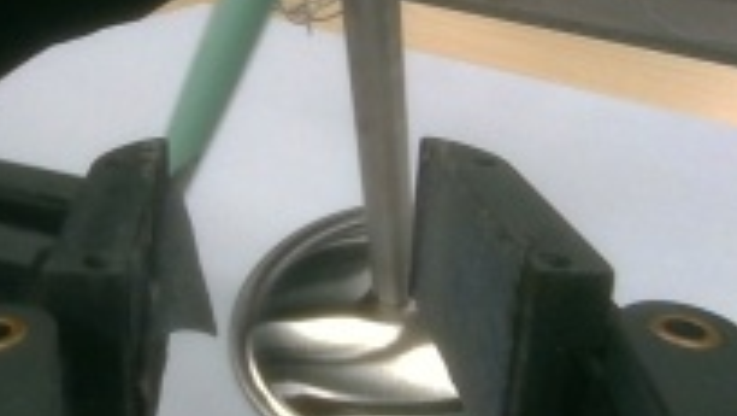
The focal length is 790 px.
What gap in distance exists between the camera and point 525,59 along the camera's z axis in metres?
0.524

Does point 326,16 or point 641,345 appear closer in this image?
point 641,345

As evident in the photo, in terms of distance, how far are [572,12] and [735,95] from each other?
1.468m

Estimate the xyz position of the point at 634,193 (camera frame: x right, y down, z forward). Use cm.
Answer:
(12.2, -0.8, 39.8)

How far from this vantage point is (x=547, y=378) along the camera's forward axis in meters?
0.078

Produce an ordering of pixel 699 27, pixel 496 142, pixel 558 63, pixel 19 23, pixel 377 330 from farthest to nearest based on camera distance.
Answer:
pixel 699 27, pixel 19 23, pixel 558 63, pixel 496 142, pixel 377 330

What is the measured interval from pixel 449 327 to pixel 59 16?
0.688 metres

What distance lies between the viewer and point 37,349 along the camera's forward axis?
6.1cm

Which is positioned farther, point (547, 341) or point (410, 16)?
point (410, 16)

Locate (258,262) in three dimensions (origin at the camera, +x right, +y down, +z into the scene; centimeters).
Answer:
(-5.3, 2.6, 37.3)

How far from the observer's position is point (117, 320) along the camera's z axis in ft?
0.223

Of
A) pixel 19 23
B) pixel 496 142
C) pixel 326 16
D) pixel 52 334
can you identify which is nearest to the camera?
pixel 52 334

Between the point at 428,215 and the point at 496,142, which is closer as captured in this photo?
the point at 428,215

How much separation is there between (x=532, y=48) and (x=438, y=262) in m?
0.463

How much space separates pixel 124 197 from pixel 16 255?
0.067m

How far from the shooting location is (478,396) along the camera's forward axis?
0.085 metres

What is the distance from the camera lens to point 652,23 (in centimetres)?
183.2

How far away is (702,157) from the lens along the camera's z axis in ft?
1.362

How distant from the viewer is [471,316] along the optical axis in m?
0.086

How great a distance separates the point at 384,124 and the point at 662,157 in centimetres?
19.4

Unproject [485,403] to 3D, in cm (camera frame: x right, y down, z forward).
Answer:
(1.1, 1.9, 8.3)

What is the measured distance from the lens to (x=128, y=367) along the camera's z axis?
0.070m

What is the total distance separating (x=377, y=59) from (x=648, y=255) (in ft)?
0.566
